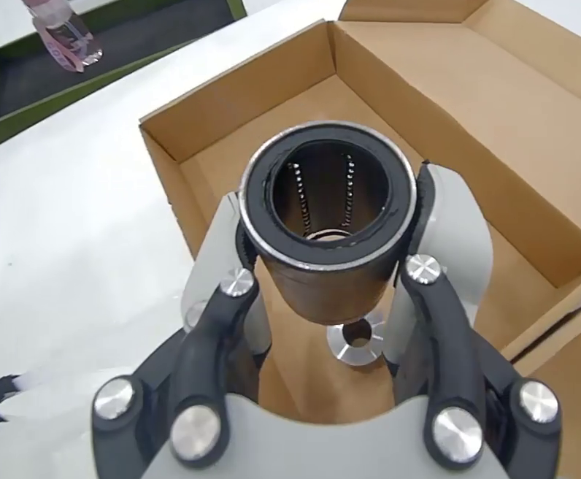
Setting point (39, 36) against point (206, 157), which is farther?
point (39, 36)

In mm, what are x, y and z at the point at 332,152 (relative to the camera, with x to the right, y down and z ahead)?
(13, -30, 115)

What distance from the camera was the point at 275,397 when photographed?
9.54 inches

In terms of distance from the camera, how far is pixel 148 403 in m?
0.078

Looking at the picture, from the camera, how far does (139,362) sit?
310 millimetres

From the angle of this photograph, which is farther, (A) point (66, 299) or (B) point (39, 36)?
(B) point (39, 36)

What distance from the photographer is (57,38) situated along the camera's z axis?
808mm

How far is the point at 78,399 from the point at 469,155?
35.5 centimetres

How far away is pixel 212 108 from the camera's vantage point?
13.63 inches

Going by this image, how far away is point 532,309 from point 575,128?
17.0 centimetres

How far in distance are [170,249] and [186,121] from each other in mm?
124

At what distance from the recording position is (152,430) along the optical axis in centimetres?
7.7

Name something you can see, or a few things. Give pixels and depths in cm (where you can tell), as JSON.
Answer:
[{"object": "small silver ring", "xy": [357, 341]}, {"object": "black cylindrical metal bearing", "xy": [323, 266], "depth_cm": 9.7}]

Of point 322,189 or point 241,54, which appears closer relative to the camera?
point 322,189

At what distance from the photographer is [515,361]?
17.6 cm

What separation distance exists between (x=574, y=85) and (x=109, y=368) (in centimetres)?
52.2

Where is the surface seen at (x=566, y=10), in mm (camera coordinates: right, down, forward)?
(1089, -907, 1108)

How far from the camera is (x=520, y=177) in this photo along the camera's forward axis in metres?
0.205
